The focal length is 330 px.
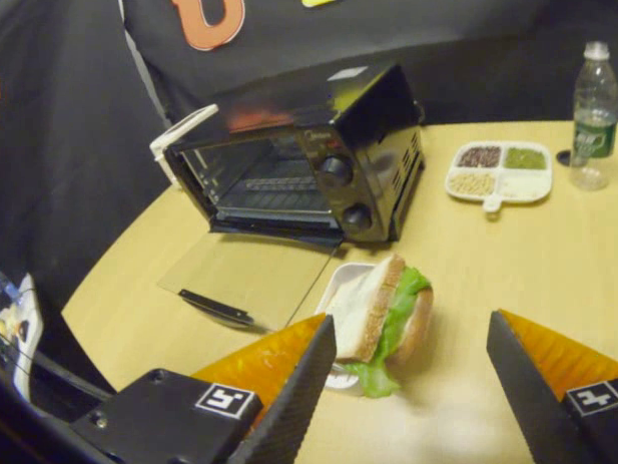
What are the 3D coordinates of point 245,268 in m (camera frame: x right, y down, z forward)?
(-0.098, 0.063, 0.482)

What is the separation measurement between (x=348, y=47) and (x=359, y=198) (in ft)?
1.673

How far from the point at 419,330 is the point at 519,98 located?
0.606 meters

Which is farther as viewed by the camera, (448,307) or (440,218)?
(440,218)

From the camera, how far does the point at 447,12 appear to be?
44.9cm

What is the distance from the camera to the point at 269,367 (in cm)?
11.0

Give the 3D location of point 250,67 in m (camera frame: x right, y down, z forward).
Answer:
(-0.199, -0.506, 0.796)

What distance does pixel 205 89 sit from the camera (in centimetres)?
96.0

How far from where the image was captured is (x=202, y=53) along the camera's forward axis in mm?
845

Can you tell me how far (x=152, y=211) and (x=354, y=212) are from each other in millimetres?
750

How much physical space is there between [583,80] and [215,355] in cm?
59.1

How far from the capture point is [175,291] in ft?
1.685

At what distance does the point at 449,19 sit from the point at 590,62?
371 millimetres

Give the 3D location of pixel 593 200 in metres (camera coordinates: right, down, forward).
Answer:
(0.364, -0.035, 0.296)

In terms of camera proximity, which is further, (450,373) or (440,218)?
(440,218)

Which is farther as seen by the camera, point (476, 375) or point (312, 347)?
point (476, 375)

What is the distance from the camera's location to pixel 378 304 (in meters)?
0.208

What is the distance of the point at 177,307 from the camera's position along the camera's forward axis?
0.483 metres

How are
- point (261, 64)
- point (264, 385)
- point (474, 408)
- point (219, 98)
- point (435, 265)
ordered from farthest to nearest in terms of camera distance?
point (219, 98)
point (261, 64)
point (435, 265)
point (474, 408)
point (264, 385)

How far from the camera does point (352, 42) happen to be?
1.995 feet

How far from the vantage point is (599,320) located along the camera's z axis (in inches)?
7.86

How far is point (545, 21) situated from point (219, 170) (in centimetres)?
68.8

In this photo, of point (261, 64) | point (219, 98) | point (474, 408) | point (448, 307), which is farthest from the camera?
point (219, 98)
